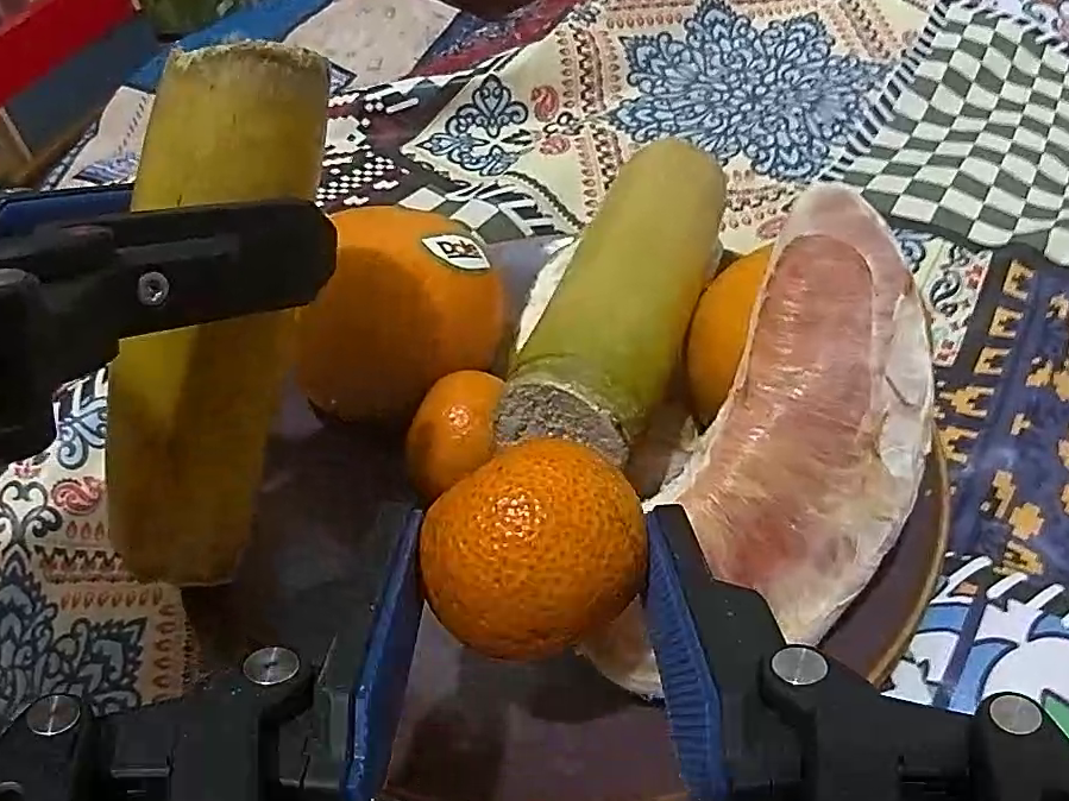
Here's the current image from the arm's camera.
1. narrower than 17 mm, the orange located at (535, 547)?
no
